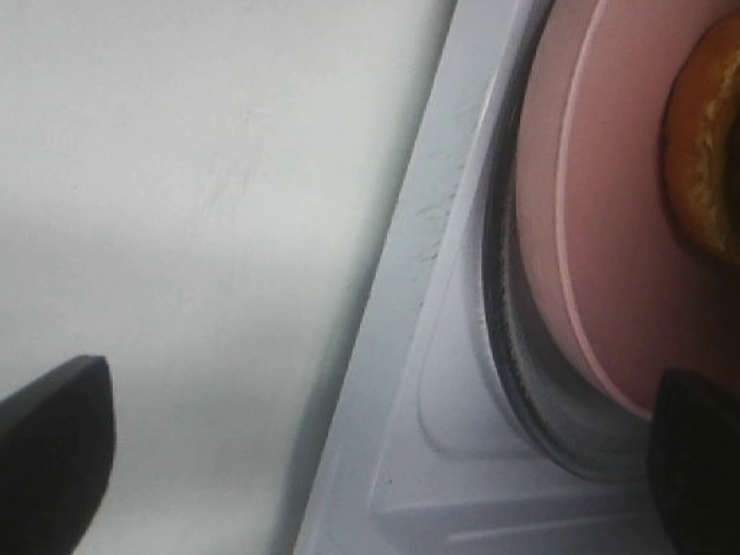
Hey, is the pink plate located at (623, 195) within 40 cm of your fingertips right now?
yes
